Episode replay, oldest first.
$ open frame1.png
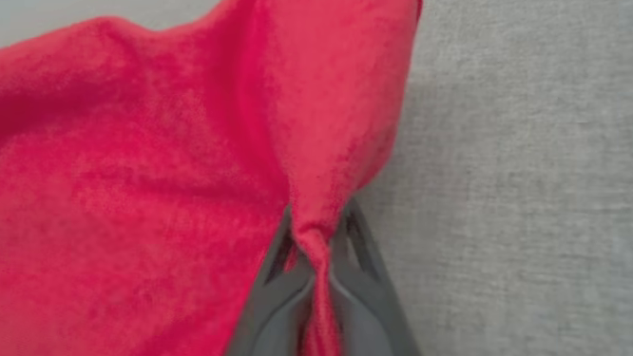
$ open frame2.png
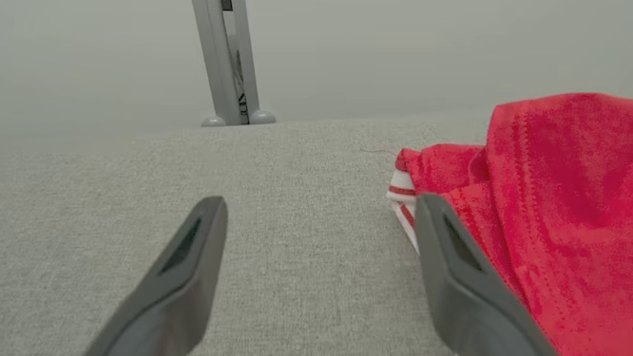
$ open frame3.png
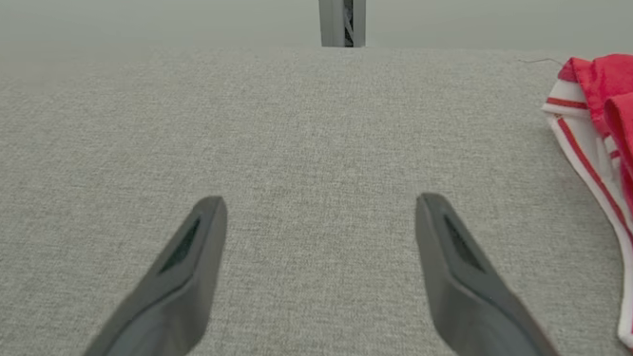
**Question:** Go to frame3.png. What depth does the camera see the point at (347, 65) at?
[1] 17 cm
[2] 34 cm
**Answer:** [2] 34 cm

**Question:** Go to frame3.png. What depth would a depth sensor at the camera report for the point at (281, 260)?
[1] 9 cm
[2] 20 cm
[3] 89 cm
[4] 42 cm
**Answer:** [2] 20 cm

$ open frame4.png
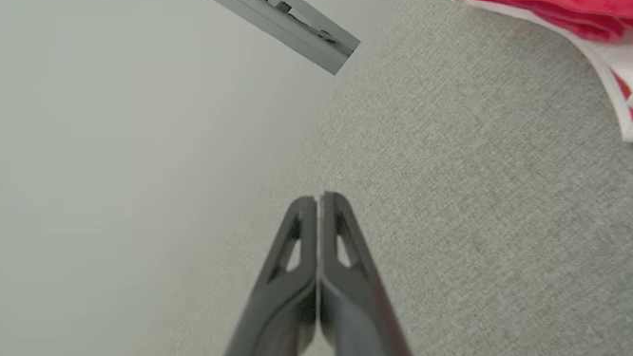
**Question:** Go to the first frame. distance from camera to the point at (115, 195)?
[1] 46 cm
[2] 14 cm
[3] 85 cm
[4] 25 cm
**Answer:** [2] 14 cm

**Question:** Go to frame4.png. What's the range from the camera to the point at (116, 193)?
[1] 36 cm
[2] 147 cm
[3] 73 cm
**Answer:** [3] 73 cm

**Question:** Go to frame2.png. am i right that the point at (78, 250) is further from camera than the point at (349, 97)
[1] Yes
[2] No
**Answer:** [2] No

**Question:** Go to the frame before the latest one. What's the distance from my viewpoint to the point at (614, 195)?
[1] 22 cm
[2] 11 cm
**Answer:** [1] 22 cm

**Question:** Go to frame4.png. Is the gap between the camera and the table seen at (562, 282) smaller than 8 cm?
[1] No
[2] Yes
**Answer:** [1] No

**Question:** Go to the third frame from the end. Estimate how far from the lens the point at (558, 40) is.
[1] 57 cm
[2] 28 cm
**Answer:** [1] 57 cm

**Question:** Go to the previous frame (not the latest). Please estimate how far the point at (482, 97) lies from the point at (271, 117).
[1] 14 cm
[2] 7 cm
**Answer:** [1] 14 cm

